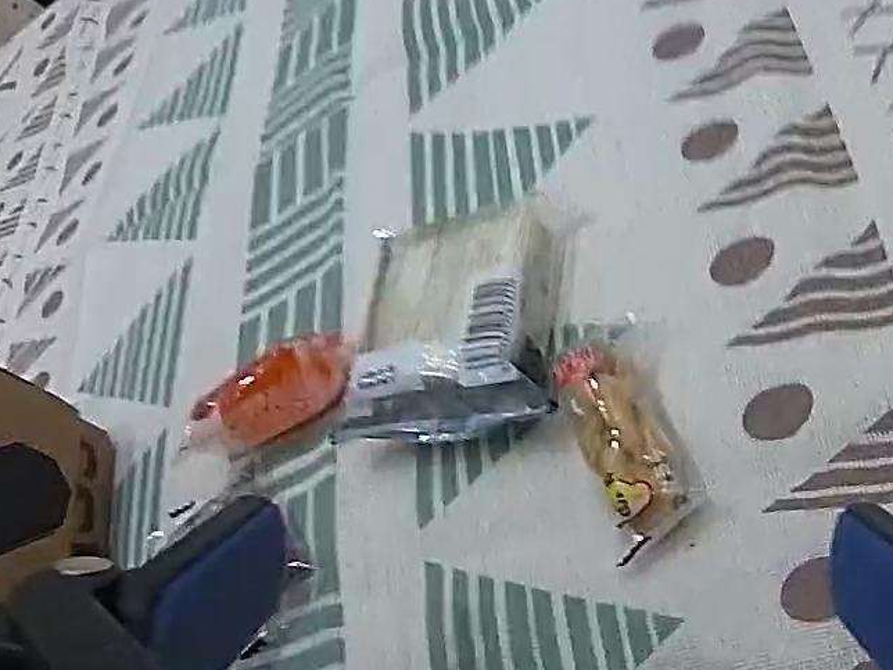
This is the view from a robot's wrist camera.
Cropping in from just one edge, from which edge, bottom or top, would the cracker packet at 467,294 survive longer than the orange packet at 276,398?
[1] bottom
[2] top
-> 1
Would a coin placed midway between the peanut packet at 635,445 and the cracker packet at 467,294 be on the right of the cracker packet at 467,294 in the photo?
[1] no
[2] yes
-> 2
Would moving the cracker packet at 467,294 a bit to the left, as the camera sees it, bring it sideways closer to the peanut packet at 635,445?
[1] no
[2] yes
-> 1
Suppose the orange packet at 276,398 and a cup placed at the exact middle of the image trade positions. Which way does the orange packet at 276,398 travel, left or right?
[1] left
[2] right
-> 2
Scanning this photo from top to bottom, which of the cracker packet at 467,294 or the orange packet at 276,398 do you reach last?
[1] the cracker packet
[2] the orange packet
-> 2
